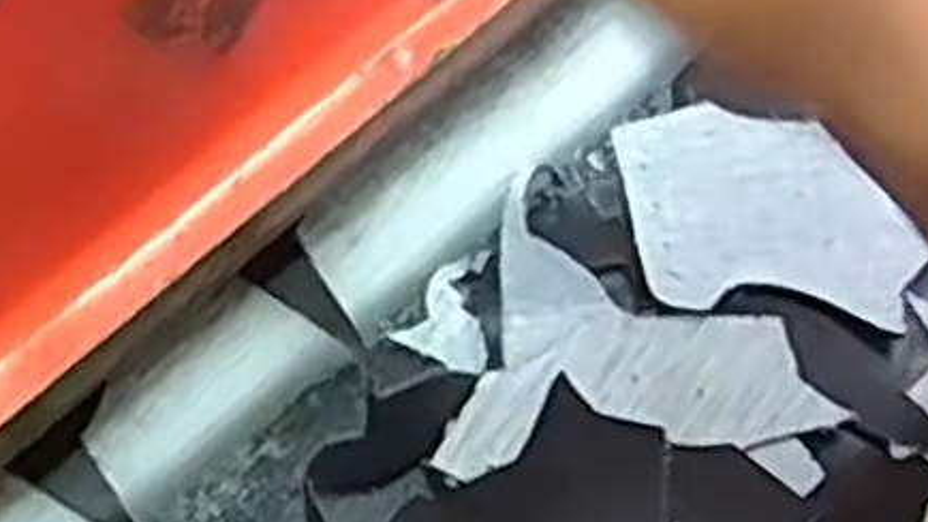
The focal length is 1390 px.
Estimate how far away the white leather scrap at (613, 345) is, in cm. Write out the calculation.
Edge pixels: (453, 422), (845, 419)
Physical size ≈ 14.8 cm
Size in the image = sqrt((845 - 453)^2 + (422 - 419)^2) = 392 px
Depth = focal length * physical size / size in the image = 1390 * 14.8 / 392 = 52.5 cm
